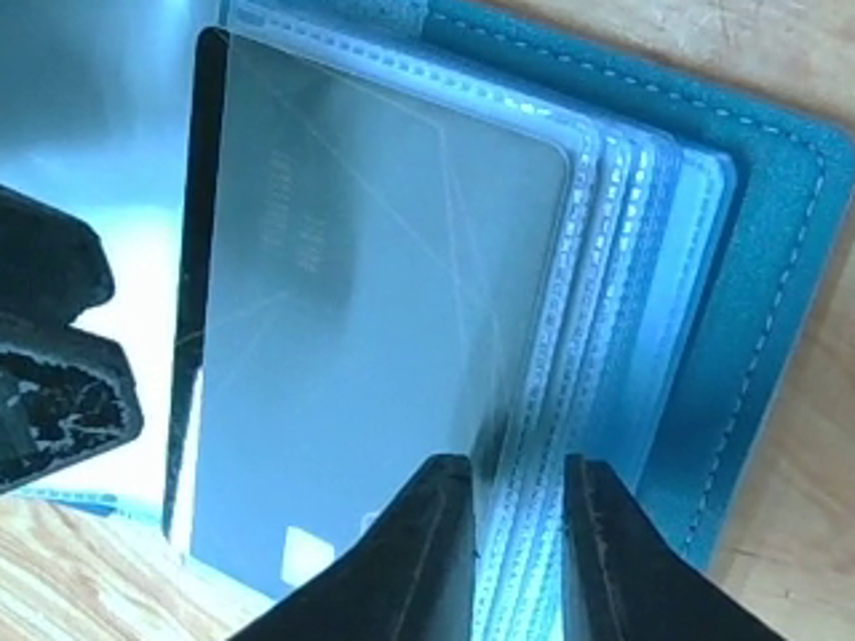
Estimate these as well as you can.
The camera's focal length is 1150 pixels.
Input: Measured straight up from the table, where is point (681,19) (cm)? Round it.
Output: about 0 cm
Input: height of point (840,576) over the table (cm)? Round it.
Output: about 0 cm
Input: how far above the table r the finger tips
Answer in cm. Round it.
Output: about 2 cm
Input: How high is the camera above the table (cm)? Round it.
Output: about 13 cm
